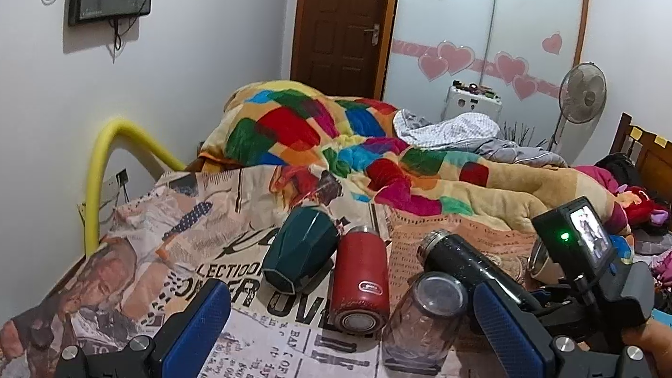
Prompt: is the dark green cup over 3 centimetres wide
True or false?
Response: true

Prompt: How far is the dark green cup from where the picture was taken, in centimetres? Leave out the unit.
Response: 30.5

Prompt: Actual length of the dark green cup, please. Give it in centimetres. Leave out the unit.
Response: 10.5

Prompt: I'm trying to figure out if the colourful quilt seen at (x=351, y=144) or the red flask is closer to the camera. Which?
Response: red flask

